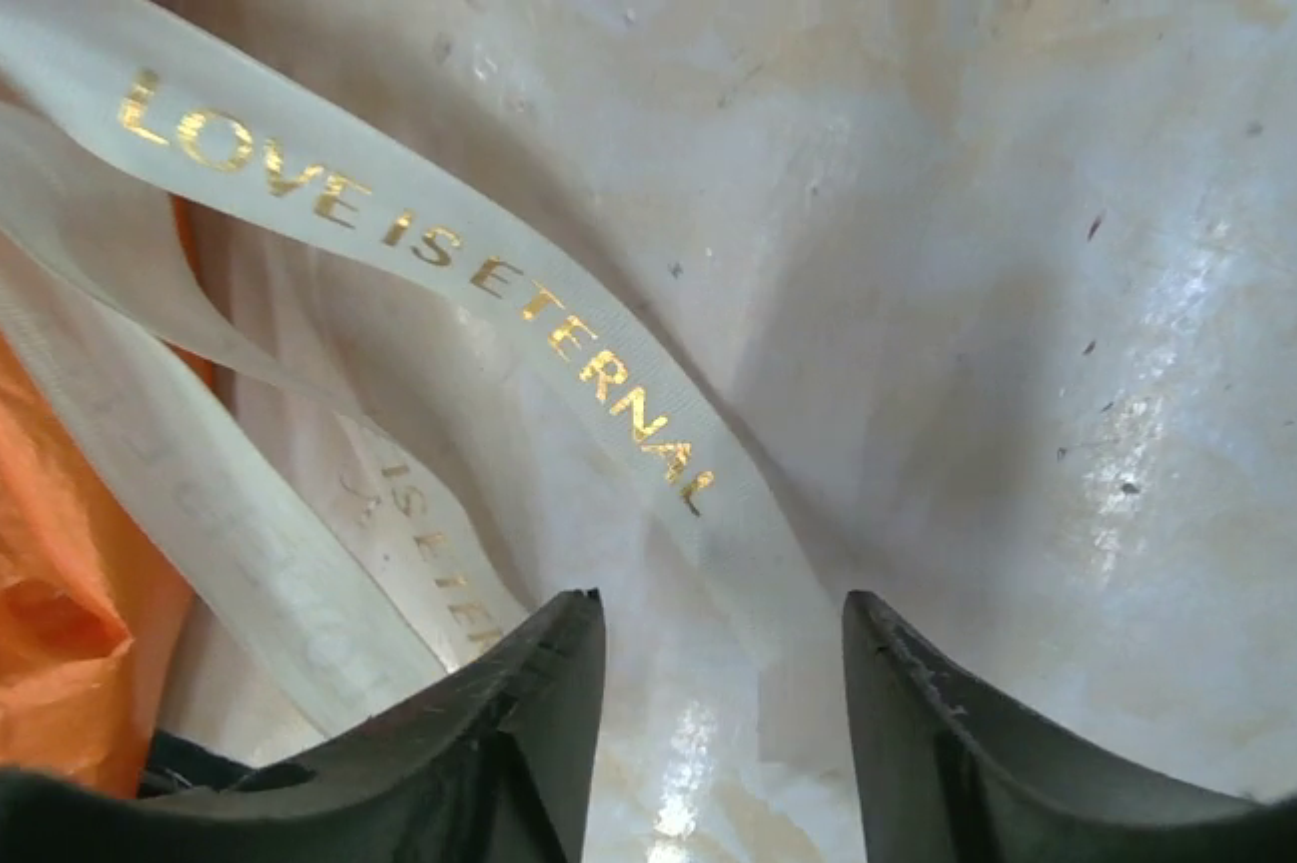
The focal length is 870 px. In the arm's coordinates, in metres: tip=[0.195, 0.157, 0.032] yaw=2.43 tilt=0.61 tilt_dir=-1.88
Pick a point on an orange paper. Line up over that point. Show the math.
Orange paper: pixel (42, 600)
Going straight down, the gripper lands at: (748, 557)
Error right in the image ~ -0.132 m
Error up in the image ~ -0.008 m
Image right, in the arm's axes = (cos(yaw), sin(yaw)) = (cos(2.43), sin(2.43)) = (-0.757, 0.653)
Image up, in the arm's axes = (-sin(yaw), cos(yaw)) = (-0.653, -0.757)
Move = error right * image right + error up * image up = -0.132 * (-0.757, 0.653) + (-0.008) * (-0.653, -0.757) = (0.105, -0.080) m
Target = tip + move = (0.195, 0.157) + (0.105, -0.080) = (0.300, 0.077) m
Length of the move = sqrt(0.105**2 + (-0.080)**2) = 0.132 m
Lined up before moving (within 0.02 m)? 0.132 >= 0.02, so no
